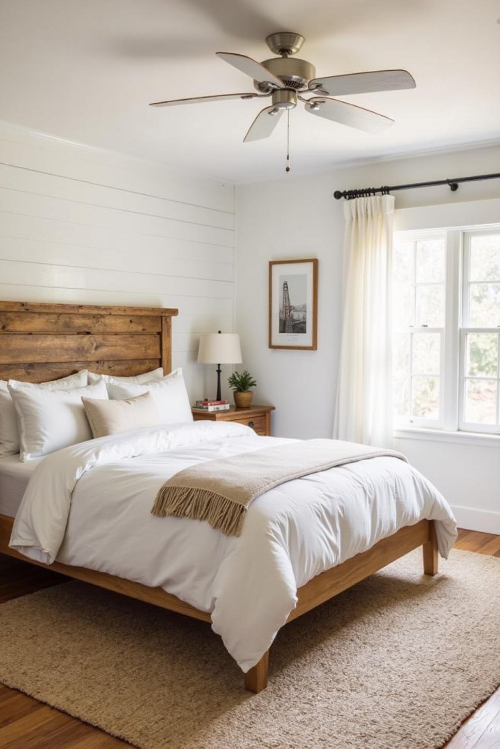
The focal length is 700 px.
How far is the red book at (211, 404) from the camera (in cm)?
525.4
